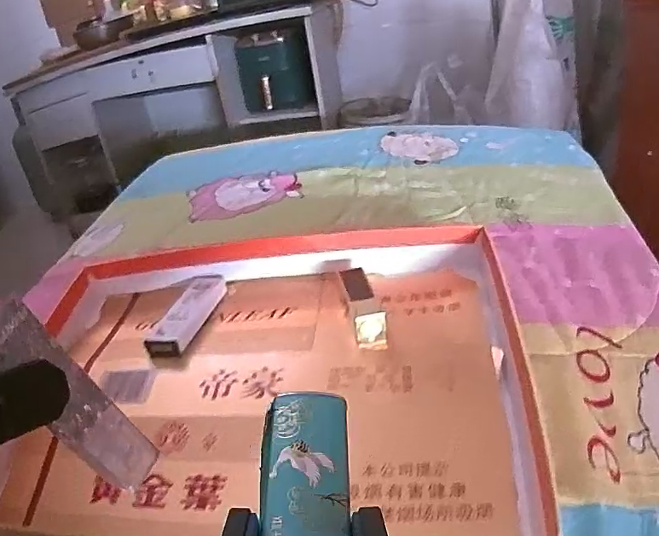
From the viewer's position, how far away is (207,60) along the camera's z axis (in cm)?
160.9

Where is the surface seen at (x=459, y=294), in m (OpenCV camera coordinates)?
(0.082, 0.015, 0.327)

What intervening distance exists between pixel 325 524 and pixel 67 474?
205 millimetres

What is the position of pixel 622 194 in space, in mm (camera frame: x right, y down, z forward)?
(599, -182, 966)

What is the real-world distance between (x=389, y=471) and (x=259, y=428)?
0.232 ft

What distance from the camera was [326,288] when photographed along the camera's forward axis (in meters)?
0.35

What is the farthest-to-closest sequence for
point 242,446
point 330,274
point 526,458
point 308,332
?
1. point 330,274
2. point 308,332
3. point 242,446
4. point 526,458

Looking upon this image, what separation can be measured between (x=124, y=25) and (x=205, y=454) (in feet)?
6.08

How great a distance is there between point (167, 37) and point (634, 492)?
172.8cm

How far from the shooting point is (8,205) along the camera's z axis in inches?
101.57

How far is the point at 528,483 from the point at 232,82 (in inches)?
68.07

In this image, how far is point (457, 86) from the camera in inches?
53.39

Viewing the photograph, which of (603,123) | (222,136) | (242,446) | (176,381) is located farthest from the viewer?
(222,136)

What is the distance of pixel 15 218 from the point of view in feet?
8.29

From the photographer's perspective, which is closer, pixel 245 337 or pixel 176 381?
pixel 176 381

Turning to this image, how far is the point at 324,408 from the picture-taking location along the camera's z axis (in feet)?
0.46

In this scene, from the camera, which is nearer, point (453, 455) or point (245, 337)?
point (453, 455)

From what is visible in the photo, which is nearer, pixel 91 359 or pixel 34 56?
pixel 91 359

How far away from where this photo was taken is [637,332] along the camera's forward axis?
287 millimetres

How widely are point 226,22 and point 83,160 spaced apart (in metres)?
0.85

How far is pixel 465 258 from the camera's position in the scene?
34.8 centimetres

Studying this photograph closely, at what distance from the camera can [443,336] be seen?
0.969 feet

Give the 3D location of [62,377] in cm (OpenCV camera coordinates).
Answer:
(-7.8, 2.9, 13.7)
